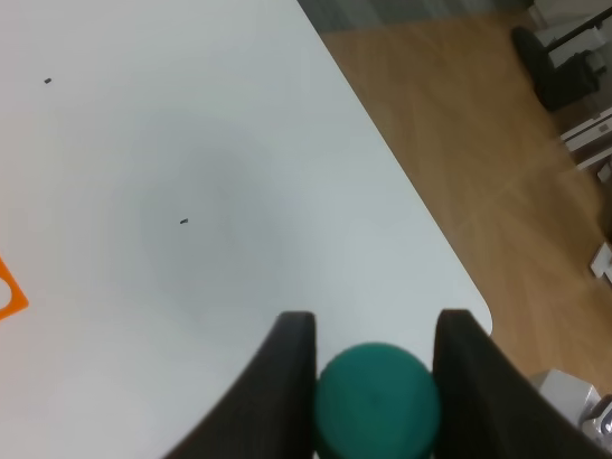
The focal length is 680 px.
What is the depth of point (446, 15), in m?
2.299
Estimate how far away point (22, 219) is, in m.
0.373
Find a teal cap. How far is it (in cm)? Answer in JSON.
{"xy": [378, 409], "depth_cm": 10.3}
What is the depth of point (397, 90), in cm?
178.2
